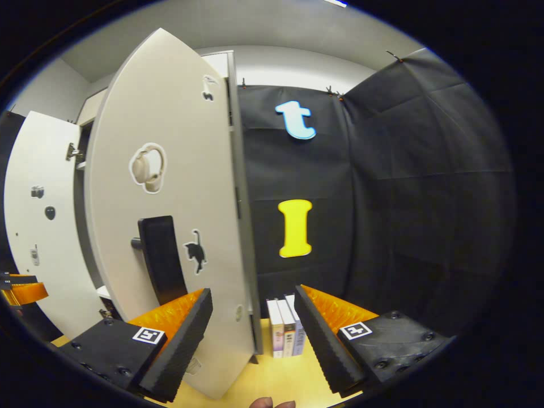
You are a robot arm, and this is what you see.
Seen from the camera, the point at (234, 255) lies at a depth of 30cm.
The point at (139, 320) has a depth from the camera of 6cm.
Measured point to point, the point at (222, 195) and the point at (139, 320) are 24cm apart.
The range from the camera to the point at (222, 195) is 28cm.
